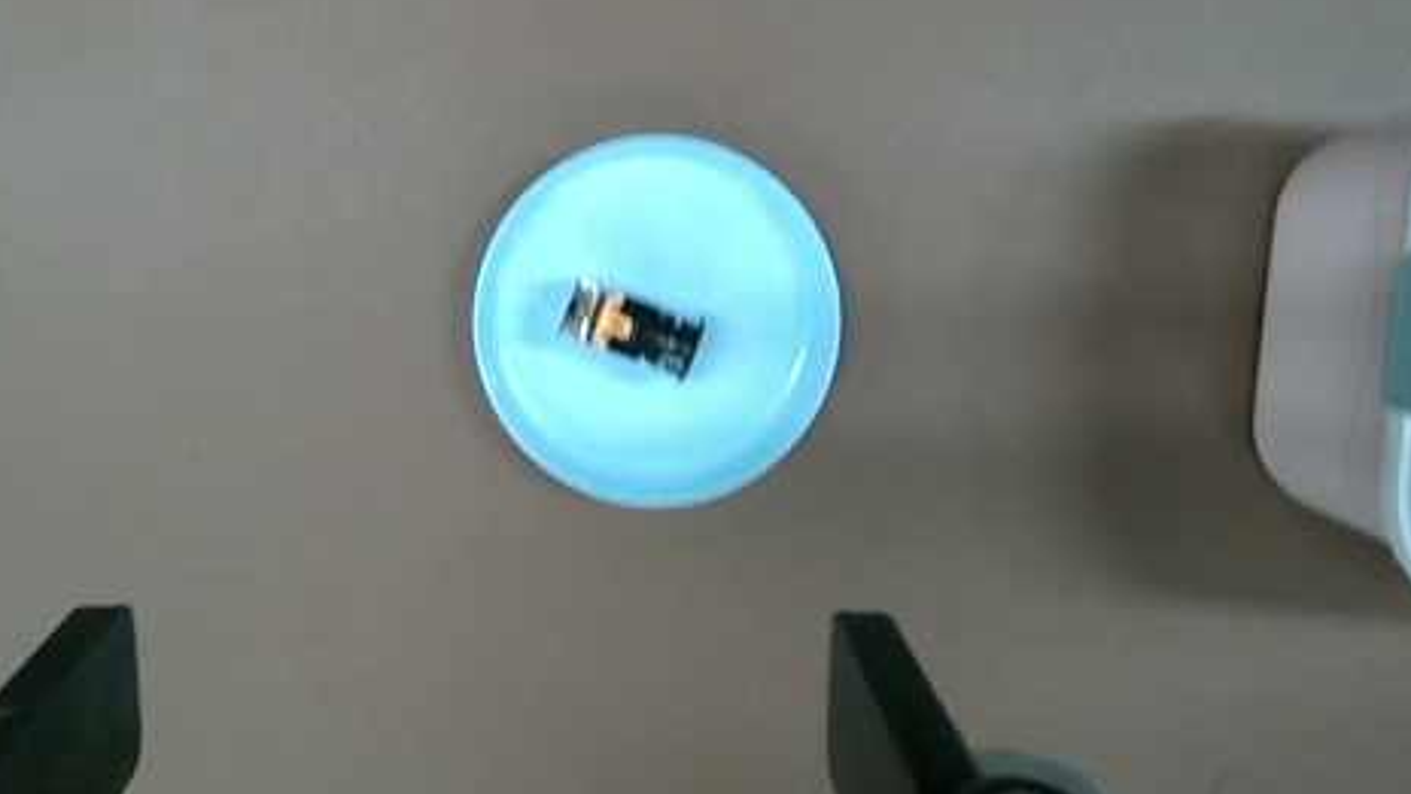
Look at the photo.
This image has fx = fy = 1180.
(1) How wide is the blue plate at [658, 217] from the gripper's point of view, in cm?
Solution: 18.5
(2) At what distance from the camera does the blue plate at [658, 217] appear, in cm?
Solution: 60.6
